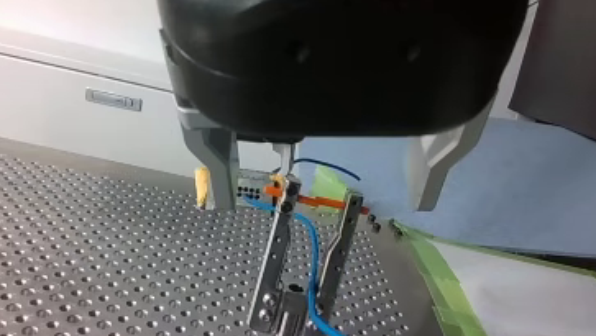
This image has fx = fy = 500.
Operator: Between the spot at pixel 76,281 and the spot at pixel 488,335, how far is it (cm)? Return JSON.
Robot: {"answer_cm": 35.4}
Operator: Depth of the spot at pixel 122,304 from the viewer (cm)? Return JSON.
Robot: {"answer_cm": 36.1}
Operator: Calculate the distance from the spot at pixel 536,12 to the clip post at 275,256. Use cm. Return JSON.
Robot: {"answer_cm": 122.0}
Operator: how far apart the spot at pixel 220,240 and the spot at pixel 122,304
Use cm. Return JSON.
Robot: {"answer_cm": 15.1}
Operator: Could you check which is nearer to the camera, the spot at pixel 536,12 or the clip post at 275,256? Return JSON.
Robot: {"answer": "clip post at 275,256"}
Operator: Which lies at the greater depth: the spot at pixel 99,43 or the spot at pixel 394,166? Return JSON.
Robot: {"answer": "spot at pixel 99,43"}
